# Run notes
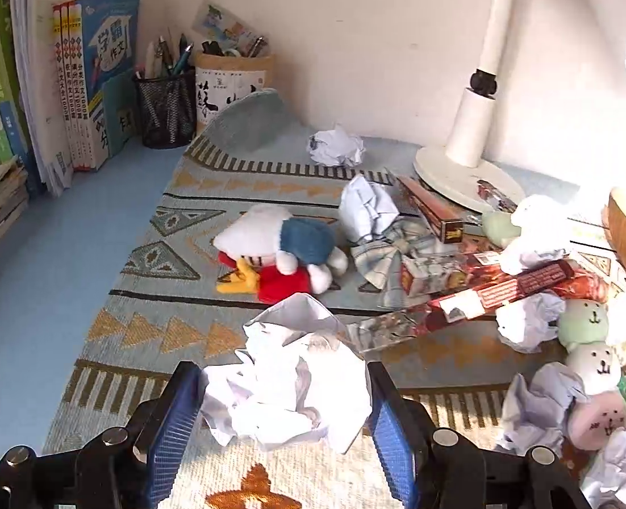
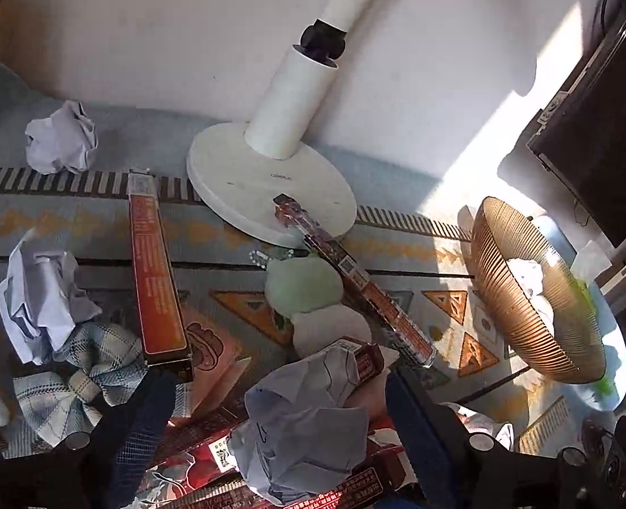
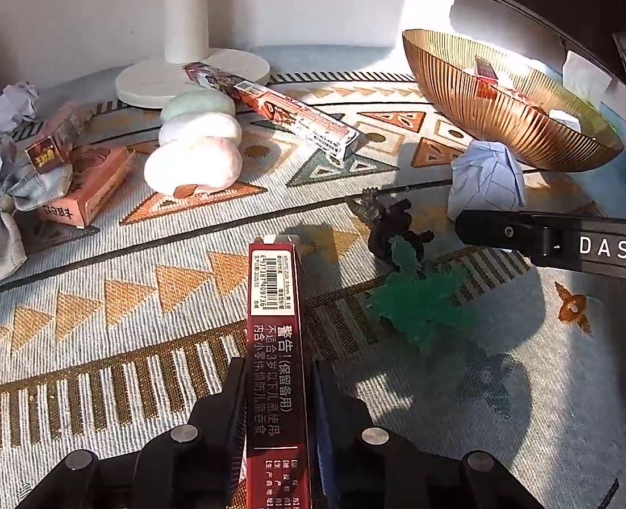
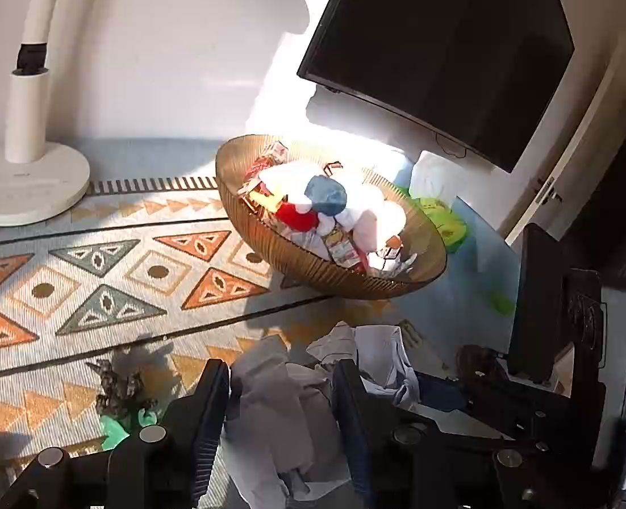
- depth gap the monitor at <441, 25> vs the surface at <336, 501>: 263 millimeters
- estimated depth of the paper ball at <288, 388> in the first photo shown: 92 millimeters
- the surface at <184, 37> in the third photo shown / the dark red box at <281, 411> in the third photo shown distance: 355 millimeters
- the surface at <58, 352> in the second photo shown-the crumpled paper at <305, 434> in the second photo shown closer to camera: the crumpled paper at <305, 434> in the second photo shown
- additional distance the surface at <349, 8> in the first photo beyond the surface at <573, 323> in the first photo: 173 millimeters
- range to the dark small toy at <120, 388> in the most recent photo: 167 millimeters
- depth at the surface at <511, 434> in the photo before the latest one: 122 millimeters
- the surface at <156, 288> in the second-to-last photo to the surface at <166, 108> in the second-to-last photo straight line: 145 millimeters
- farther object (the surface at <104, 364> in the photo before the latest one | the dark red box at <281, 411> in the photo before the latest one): the surface at <104, 364> in the photo before the latest one
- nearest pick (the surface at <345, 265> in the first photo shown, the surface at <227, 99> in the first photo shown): the surface at <345, 265> in the first photo shown
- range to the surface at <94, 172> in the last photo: 335 millimeters
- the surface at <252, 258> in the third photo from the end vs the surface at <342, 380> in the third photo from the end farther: the surface at <252, 258> in the third photo from the end
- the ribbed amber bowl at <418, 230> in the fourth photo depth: 425 millimeters
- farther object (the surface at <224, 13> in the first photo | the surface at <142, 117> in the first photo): the surface at <142, 117> in the first photo
